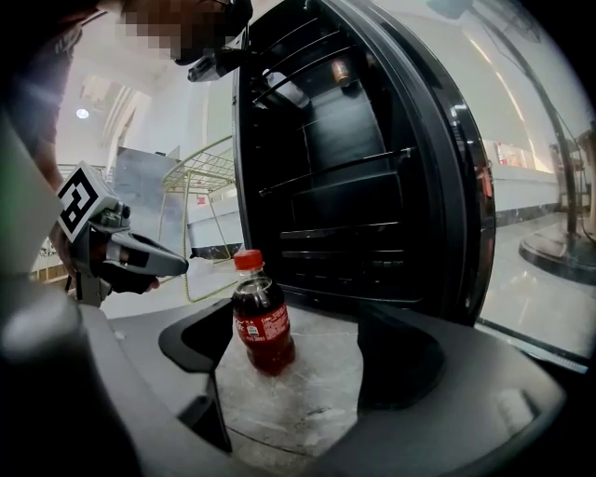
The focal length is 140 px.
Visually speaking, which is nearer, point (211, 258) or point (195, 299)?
point (195, 299)

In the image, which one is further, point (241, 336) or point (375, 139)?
point (375, 139)

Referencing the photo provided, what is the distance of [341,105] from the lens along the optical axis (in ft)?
1.36

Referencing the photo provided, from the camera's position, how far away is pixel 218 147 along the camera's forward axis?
1022 mm

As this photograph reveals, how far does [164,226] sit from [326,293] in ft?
3.55

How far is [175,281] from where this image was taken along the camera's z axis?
520 millimetres

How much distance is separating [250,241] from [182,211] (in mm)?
962

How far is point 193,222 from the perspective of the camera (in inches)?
37.51

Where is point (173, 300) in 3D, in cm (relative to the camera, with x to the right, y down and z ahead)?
(-38.6, 21.3, 34.0)

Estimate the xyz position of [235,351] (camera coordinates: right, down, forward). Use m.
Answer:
(-0.095, 0.187, 0.174)

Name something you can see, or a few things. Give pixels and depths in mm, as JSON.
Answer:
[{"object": "open black fridge", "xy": [353, 185], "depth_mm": 325}, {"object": "soda bottle", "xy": [263, 322], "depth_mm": 119}]

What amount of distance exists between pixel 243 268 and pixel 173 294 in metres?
0.49

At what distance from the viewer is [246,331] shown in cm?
12.0

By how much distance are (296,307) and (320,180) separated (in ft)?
1.45

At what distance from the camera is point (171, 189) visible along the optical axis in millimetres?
510

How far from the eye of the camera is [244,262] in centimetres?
12.8

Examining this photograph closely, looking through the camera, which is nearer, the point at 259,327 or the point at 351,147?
the point at 259,327

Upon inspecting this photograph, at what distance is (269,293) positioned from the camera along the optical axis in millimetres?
131
